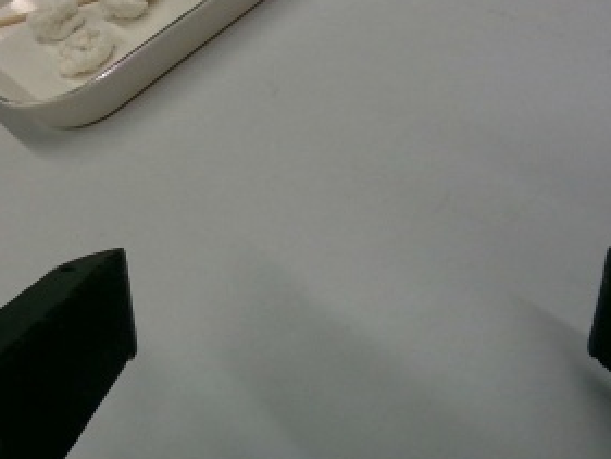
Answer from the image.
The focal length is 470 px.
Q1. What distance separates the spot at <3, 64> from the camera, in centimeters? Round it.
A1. 22

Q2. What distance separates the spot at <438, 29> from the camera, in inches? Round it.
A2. 7

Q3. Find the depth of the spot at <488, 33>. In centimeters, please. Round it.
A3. 17

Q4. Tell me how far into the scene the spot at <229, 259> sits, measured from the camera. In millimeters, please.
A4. 135

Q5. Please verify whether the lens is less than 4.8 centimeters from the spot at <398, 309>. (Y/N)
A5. N

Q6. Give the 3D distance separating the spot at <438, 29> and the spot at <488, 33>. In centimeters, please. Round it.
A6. 2

